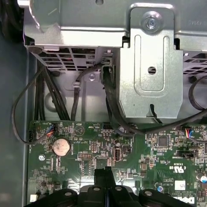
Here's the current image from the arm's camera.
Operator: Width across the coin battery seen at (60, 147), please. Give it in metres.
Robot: roughly 0.020 m
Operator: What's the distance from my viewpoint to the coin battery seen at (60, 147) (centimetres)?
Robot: Estimated at 19.9 cm.
